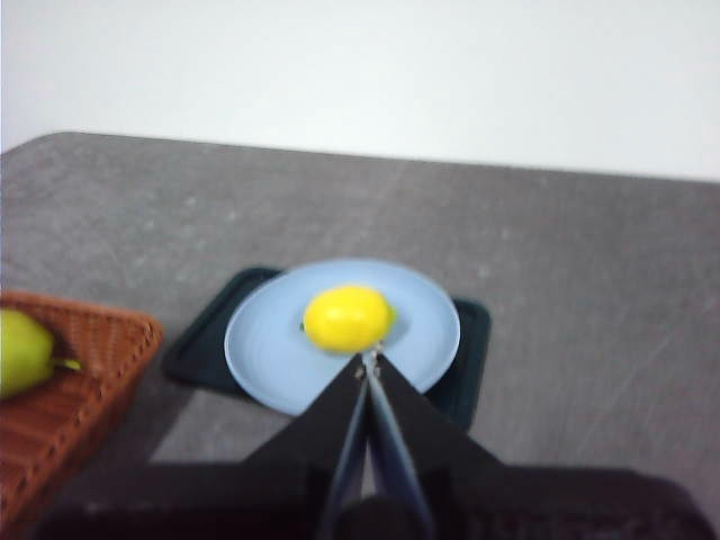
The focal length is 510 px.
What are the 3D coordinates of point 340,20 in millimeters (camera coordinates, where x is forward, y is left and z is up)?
(728, 41, 354)

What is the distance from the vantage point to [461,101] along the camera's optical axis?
2.436 ft

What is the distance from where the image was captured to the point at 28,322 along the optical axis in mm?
417

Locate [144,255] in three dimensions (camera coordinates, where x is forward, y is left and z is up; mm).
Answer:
(609, 268, 15)

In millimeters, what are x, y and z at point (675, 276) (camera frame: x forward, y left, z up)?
(534, -321, -8)

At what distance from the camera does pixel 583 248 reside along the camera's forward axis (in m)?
0.583

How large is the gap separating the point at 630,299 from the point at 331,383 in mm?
479

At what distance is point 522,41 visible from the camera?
0.675 m

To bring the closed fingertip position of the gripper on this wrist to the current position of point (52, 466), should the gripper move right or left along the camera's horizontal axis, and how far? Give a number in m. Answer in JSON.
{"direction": "left", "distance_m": 0.195}

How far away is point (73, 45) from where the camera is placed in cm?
88.0

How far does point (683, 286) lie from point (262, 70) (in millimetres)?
656

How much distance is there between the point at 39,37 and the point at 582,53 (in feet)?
2.934

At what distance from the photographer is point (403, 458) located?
83 millimetres

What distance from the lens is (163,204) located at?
0.714 meters

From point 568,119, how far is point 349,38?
33.4cm

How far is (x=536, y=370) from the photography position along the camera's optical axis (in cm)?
43.8

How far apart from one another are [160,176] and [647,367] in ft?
2.313

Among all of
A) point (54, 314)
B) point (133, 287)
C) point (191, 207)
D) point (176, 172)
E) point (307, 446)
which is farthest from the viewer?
point (176, 172)

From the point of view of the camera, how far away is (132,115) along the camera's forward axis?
3.039ft

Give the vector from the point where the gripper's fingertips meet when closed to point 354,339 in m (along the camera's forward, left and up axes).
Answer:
(0.299, 0.013, -0.029)

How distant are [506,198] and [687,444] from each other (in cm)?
39.1

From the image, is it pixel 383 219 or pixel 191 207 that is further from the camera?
pixel 191 207

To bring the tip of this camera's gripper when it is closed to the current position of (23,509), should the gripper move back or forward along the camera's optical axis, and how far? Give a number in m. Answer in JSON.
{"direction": "forward", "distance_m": 0.174}

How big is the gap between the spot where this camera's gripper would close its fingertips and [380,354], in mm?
9

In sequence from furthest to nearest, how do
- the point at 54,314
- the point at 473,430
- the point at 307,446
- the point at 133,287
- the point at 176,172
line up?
the point at 176,172, the point at 133,287, the point at 54,314, the point at 473,430, the point at 307,446

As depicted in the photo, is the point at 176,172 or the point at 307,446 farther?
the point at 176,172

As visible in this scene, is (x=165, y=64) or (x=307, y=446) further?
(x=165, y=64)
